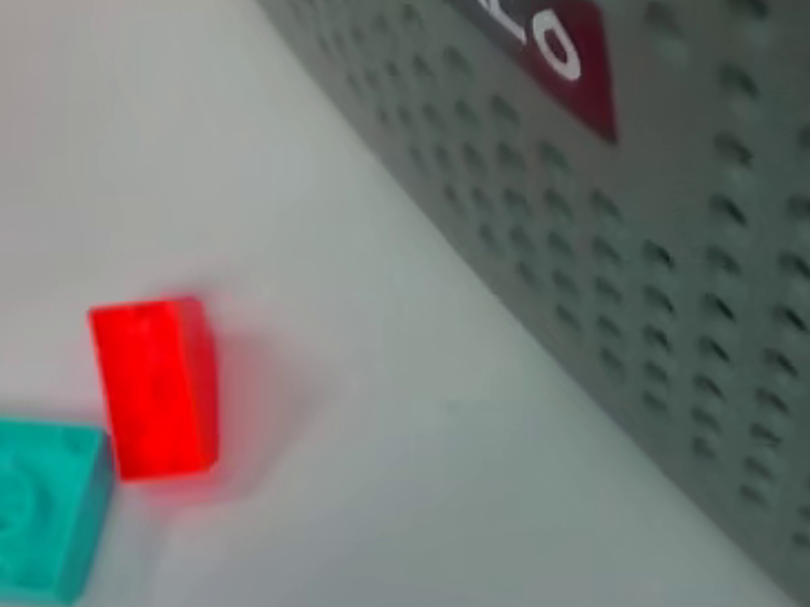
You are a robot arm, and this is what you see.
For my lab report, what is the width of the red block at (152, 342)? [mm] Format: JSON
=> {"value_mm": 20}
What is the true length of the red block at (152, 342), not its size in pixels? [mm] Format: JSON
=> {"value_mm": 30}
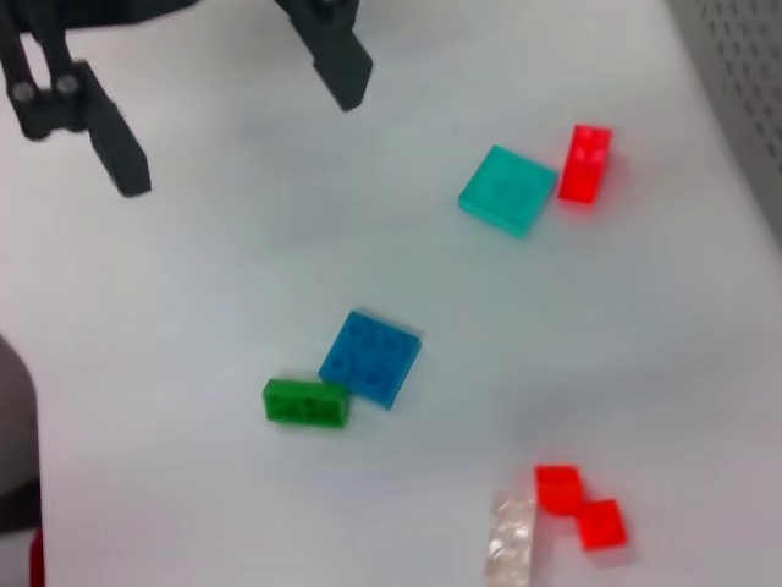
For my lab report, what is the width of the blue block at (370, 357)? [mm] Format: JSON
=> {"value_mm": 32}
